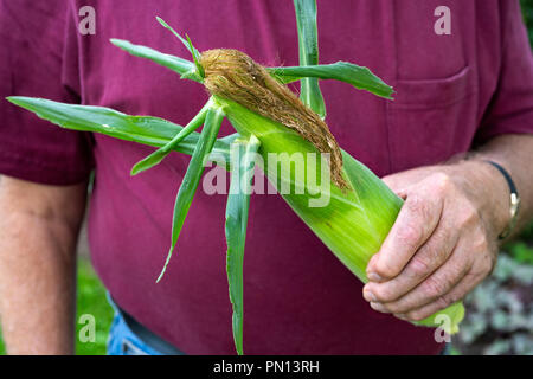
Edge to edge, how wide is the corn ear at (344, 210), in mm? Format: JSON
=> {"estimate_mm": 64}
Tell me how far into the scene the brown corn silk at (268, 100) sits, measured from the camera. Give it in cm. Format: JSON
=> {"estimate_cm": 61.3}
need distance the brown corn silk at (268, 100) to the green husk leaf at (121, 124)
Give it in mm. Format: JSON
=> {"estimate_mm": 109}
